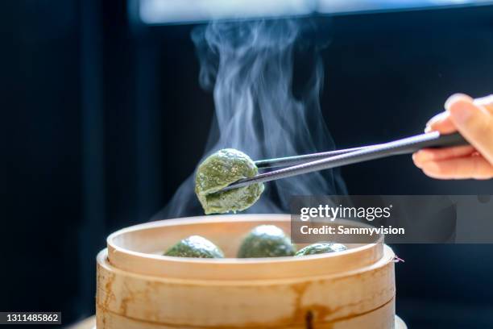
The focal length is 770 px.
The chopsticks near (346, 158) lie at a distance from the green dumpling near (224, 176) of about twelve centimetres.
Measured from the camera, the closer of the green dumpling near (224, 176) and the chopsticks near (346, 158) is the chopsticks.
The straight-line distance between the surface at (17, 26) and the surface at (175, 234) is thirty-two centimetres.
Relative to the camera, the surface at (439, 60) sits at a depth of eighty-five centimetres.
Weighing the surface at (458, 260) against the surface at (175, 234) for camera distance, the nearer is the surface at (175, 234).
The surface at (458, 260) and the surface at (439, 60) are twenty-two centimetres apart.
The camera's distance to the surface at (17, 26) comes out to eighty-one centimetres.
